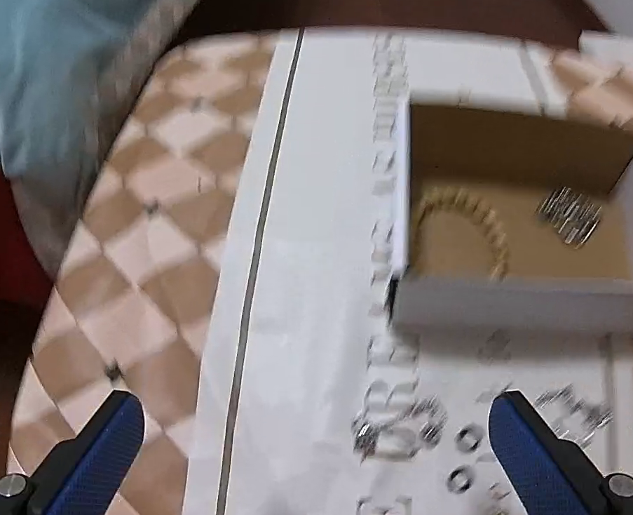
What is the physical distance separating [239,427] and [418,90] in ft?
0.965

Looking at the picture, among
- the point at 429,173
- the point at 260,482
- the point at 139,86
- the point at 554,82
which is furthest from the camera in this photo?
the point at 139,86

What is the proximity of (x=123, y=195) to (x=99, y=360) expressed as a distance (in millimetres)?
134

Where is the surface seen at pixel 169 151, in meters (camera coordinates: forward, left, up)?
(0.331, 0.119, 0.087)

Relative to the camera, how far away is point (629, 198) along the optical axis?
244mm

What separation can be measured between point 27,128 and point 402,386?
35.4 centimetres

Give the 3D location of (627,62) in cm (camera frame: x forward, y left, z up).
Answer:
(70.9, -70.1, 44.6)

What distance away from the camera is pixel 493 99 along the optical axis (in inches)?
13.03

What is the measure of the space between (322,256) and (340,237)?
0.058 ft

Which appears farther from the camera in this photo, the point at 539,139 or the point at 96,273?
the point at 96,273

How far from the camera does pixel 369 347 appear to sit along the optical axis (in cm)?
24.0

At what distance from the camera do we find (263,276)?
10.54 inches

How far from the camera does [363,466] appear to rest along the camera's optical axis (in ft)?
0.679

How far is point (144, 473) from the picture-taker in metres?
0.212

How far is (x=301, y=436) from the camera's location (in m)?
0.218

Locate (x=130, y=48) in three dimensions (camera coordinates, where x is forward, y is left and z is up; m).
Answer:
(0.449, 0.228, 0.259)

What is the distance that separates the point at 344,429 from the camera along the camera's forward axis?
0.714ft

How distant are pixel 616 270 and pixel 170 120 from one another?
0.373 metres

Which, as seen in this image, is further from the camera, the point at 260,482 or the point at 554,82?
the point at 554,82

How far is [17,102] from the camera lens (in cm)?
28.7

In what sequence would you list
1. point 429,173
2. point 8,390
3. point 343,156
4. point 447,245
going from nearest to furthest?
1. point 447,245
2. point 429,173
3. point 343,156
4. point 8,390

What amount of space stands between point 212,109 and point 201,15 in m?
1.191

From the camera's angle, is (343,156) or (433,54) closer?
(343,156)
